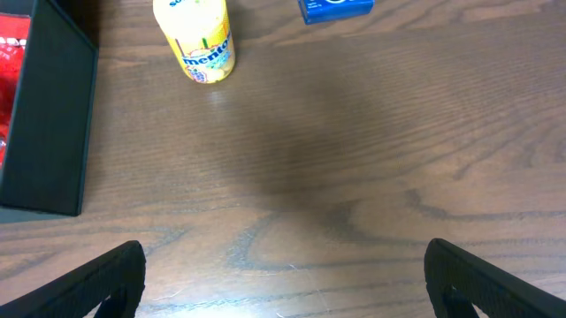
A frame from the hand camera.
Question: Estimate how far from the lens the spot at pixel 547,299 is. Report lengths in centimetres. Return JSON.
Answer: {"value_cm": 5.6}

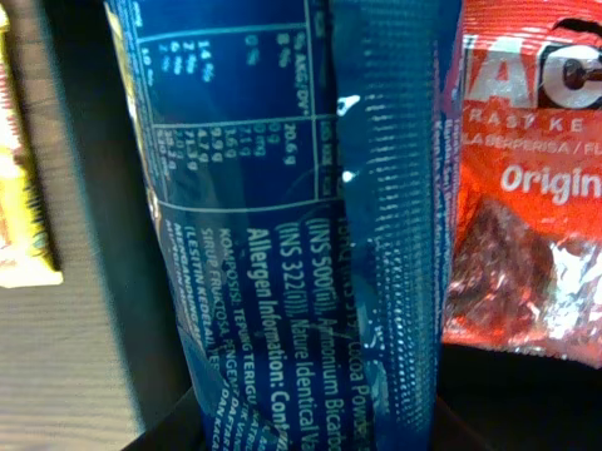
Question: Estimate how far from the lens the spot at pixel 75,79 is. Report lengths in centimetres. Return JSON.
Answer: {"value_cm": 17.4}

